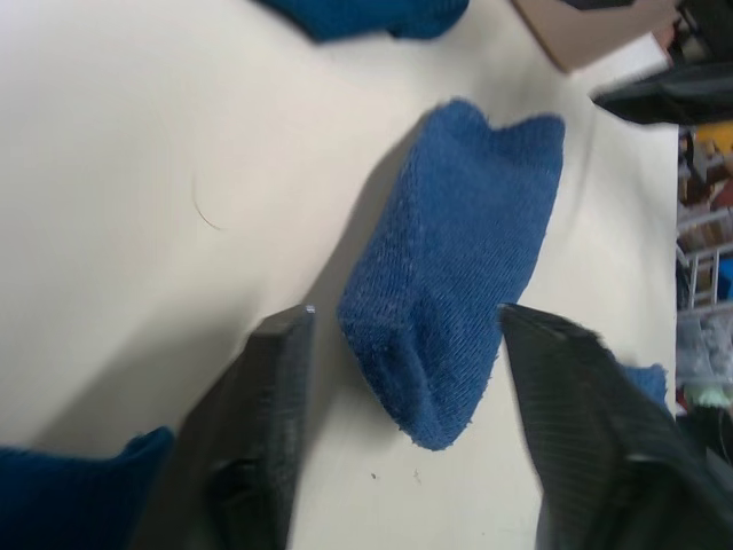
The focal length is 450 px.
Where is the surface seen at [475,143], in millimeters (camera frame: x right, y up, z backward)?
(48, 57, -195)

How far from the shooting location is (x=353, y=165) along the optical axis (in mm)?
172

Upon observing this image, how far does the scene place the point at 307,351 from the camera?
9.3cm

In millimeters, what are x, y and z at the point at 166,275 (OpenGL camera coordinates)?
(-52, 0, -116)

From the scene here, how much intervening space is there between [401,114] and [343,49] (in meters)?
0.04

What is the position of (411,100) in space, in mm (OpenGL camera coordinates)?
(21, 82, -211)

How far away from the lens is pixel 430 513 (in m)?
0.14

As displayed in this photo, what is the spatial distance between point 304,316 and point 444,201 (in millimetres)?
91

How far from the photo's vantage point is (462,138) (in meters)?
0.19

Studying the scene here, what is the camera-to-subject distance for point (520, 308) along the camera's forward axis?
9.9 cm

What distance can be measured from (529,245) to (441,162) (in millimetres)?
51

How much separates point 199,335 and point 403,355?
5.3cm

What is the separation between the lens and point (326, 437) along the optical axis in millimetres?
126

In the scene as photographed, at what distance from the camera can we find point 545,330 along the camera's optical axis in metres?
0.08

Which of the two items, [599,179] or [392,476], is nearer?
[392,476]

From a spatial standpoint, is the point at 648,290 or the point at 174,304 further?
the point at 648,290

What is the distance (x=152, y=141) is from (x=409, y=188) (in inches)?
3.07

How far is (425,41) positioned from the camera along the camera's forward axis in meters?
0.23

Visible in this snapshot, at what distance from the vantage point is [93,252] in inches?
4.23

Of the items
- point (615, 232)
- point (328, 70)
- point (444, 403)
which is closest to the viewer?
point (444, 403)

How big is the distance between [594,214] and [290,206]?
0.744ft

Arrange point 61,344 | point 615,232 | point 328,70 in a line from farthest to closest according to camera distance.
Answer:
1. point 615,232
2. point 328,70
3. point 61,344

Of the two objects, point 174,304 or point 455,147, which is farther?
point 455,147
